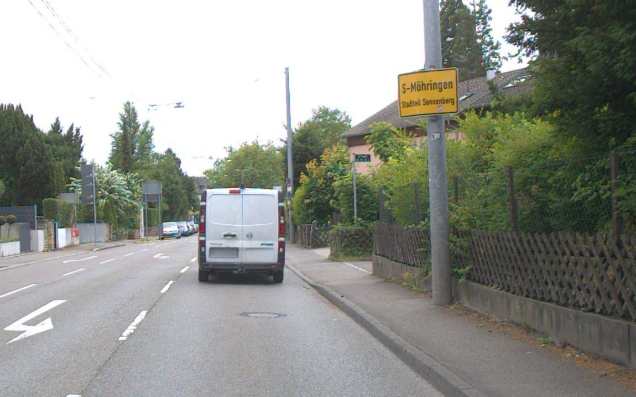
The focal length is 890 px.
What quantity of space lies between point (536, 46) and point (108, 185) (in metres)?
59.0

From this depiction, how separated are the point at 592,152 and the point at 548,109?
0.71 m

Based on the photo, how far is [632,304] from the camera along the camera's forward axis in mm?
7572

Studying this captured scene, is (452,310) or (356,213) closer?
(452,310)

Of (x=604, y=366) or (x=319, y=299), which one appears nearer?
(x=604, y=366)

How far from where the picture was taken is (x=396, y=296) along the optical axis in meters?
14.0

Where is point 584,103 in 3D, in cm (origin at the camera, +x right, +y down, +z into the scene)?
(281, -96, 974)

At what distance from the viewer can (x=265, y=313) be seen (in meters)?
13.0

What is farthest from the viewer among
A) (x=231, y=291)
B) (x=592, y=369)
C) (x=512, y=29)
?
(x=231, y=291)

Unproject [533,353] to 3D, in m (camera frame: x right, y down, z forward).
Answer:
(1.99, 1.37, 8.47)

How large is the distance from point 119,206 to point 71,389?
6147cm

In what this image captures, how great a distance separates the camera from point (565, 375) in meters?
7.43

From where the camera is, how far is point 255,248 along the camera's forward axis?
18.1 metres

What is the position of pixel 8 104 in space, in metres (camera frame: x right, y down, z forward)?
(-16.89, -4.92, 47.58)

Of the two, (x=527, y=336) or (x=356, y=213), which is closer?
(x=527, y=336)

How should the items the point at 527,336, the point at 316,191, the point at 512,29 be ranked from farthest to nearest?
the point at 316,191 > the point at 512,29 > the point at 527,336

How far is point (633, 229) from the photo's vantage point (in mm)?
9079

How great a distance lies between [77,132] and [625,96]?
6946 centimetres

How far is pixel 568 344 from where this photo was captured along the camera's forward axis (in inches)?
337

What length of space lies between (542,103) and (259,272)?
28.6 feet

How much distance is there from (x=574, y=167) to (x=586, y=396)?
4.67 meters

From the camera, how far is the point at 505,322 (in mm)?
10295

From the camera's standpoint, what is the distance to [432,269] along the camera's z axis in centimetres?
1425
